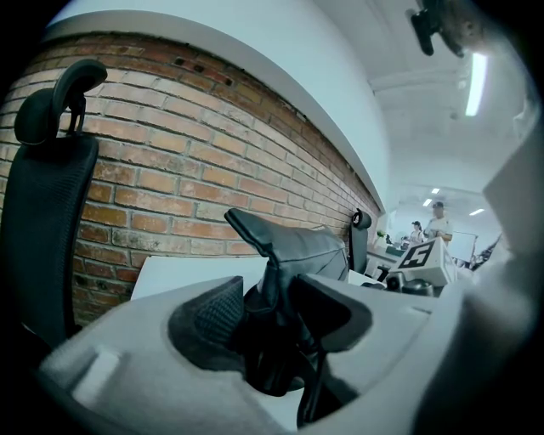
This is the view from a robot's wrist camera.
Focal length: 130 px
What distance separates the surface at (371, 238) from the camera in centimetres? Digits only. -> 205.5
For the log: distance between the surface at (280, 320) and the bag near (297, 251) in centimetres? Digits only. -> 6.1
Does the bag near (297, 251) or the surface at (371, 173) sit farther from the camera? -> surface at (371, 173)
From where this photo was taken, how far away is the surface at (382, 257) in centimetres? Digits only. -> 108.7
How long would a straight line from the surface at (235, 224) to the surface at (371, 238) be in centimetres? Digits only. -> 277.3
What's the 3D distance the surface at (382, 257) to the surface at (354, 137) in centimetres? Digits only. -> 124.3
